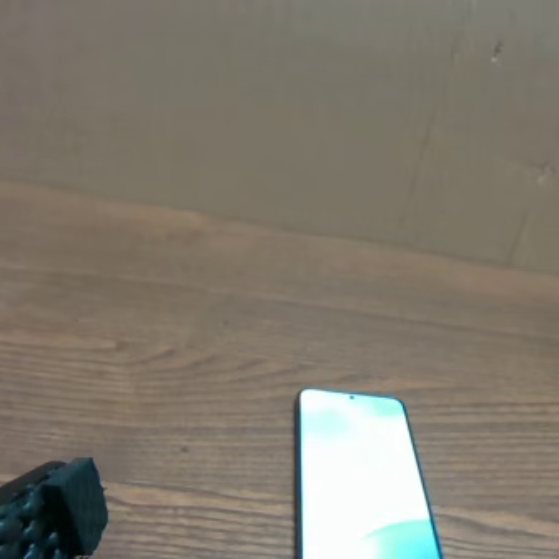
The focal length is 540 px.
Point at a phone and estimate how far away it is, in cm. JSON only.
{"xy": [368, 548], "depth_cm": 27.3}
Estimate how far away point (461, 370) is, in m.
0.439
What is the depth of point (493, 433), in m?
0.382
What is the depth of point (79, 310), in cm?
39.4
